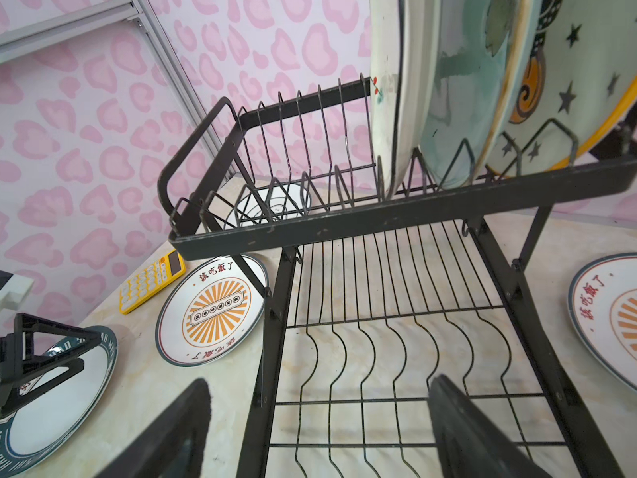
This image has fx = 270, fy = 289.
> Can you see whether the spot at x=590, y=230 or the spot at x=613, y=348 is farther from the camera?
spot at x=590, y=230
> Give the 3D distance separating the spot at x=318, y=333 and the spot at x=261, y=119. In centimetres, please.
27.1
> What's the straight distance from the spot at x=613, y=348 over to the spot at x=40, y=78? In centimetres, please.
91.8
> How far from the spot at x=467, y=345 is the spot at x=590, y=230? In centimetres, please.
25.2
> Camera distance of the spot at x=318, y=333? In centimetres, please.
36.9
> Which sits closer to the camera, the spot at x=343, y=388 or the spot at x=40, y=78, in this frame?
spot at x=343, y=388
> How far into the scene is the spot at x=467, y=345, counting from the camera? In centimetres, please.
30.2
> At what distance from the camera does the spot at x=261, y=119 appear? In centimetres, please.
32.3
